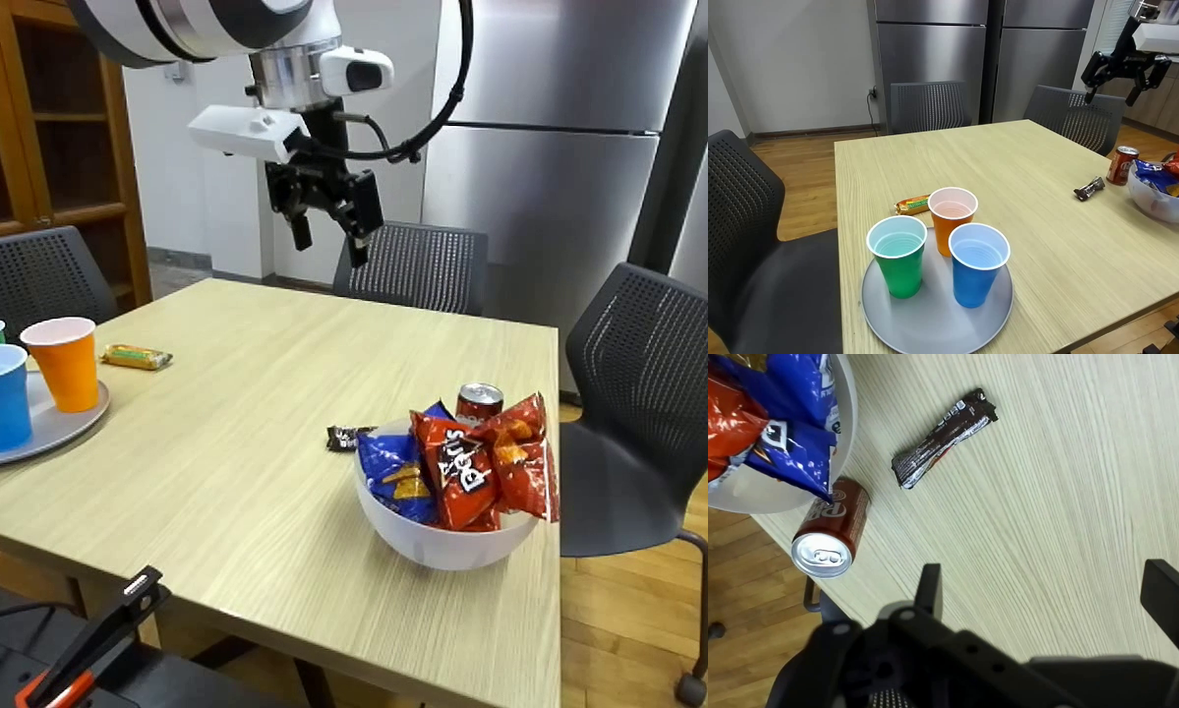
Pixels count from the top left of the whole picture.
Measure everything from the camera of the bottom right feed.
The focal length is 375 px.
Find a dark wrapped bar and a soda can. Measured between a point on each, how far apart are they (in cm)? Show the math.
Dark wrapped bar: at (943, 439), depth ≈ 37.7 cm
Soda can: at (839, 520), depth ≈ 35.4 cm
Difference across the image ≈ 12.7 cm
Depth difference = 37.7 - 35.4 = 2.3 cm
Total distance = √(difference across the image² + depth difference²) = √(12.7² + 2.3²) = 12.9 cm
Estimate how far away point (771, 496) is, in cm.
38.1
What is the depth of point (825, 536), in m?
0.338
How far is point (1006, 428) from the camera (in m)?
0.390
